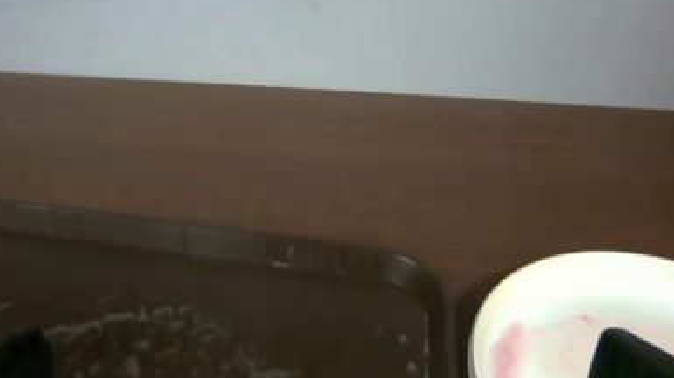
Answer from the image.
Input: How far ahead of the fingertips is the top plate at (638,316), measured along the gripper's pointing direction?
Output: 19.2 centimetres
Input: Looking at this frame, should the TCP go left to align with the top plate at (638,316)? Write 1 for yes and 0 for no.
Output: 0
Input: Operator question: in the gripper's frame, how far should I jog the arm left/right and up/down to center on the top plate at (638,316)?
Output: 19.0 centimetres right, 15.8 centimetres down
